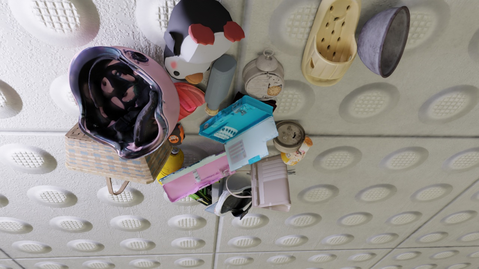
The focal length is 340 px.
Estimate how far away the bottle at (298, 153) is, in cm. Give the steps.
Edge pixels: (283, 161), (312, 142)
Physical size ≈ 10.9 cm
Size in pixels = √((312 − 283)² + (161 − 142)²) = 35 px
Distance = focal length × physical size ÷ size in pixels = 340 × 10.9 ÷ 35 = 105.9 cm
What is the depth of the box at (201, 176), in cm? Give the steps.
Edge pixels: (164, 190), (228, 162)
Physical size ≈ 21.5 cm
Size in pixels = √((228 − 164)² + (190 − 162)²) = 70 px
Distance = focal length × physical size ÷ size in pixels = 340 × 21.5 ÷ 70 = 104.4 cm
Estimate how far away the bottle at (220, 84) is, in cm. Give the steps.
Edge pixels: (227, 54), (210, 115)
Physical size ≈ 15.6 cm
Size in pixels = √((227 − 210)² + (115 − 54)²) = 63 px
Distance = focal length × physical size ÷ size in pixels = 340 × 15.6 ÷ 63 = 84.2 cm
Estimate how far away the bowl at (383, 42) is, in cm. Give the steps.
Edge pixels: (405, 6), (382, 77)
Physical size ≈ 15.9 cm
Size in pixels = √((405 − 382)² + (77 − 6)²) = 75 px
Distance = focal length × physical size ÷ size in pixels = 340 × 15.9 ÷ 75 = 72.1 cm
